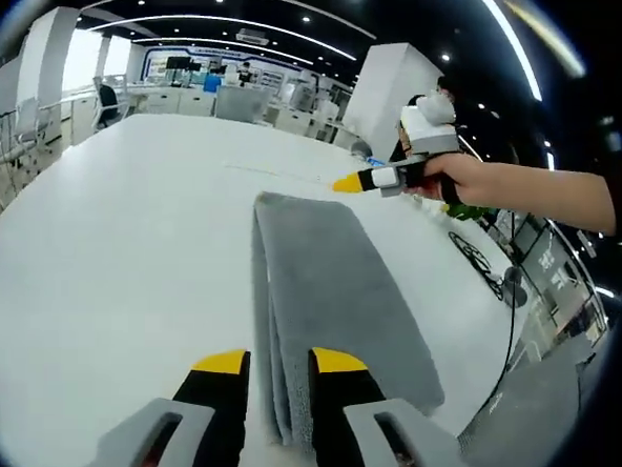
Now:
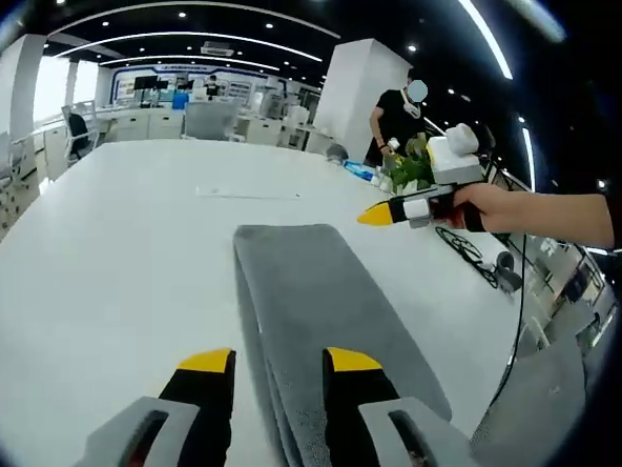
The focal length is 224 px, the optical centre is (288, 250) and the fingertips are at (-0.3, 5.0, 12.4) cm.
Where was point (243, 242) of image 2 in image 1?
[263, 207]
